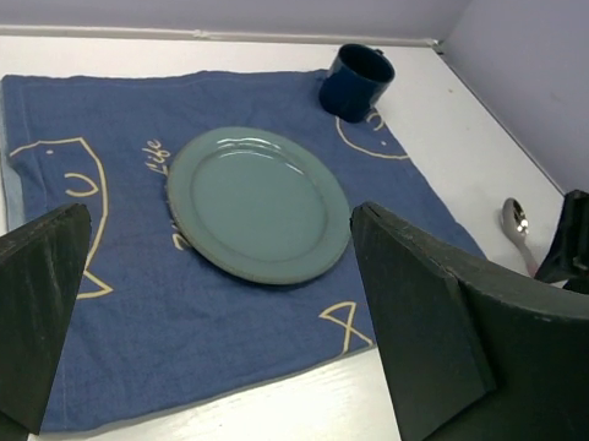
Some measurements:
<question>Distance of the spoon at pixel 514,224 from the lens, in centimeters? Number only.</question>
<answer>65.0</answer>
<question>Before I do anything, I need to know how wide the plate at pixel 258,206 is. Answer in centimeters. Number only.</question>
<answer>21.7</answer>
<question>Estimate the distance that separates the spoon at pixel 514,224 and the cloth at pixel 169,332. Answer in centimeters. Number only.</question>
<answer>49.6</answer>
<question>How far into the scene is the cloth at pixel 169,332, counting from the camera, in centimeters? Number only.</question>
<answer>42.8</answer>
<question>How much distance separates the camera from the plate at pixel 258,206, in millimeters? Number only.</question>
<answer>553</answer>
